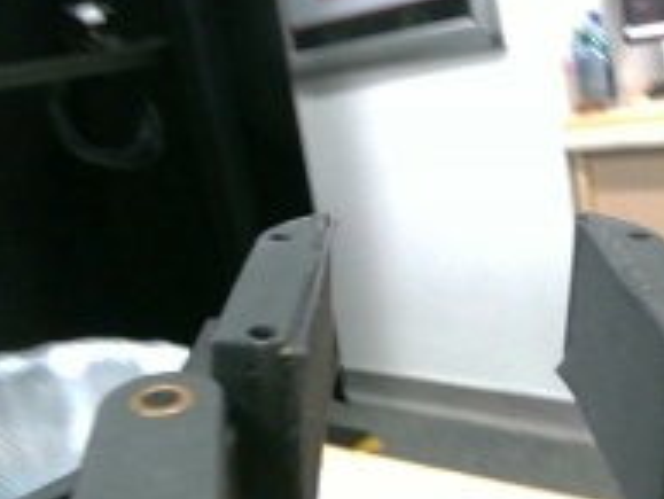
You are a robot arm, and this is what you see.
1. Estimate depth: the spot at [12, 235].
155.0 centimetres
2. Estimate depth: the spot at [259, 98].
169.4 centimetres
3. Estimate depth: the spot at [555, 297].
167.4 centimetres
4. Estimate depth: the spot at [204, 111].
169.8 centimetres
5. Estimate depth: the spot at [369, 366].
211.2 centimetres
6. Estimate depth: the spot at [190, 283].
186.1 centimetres
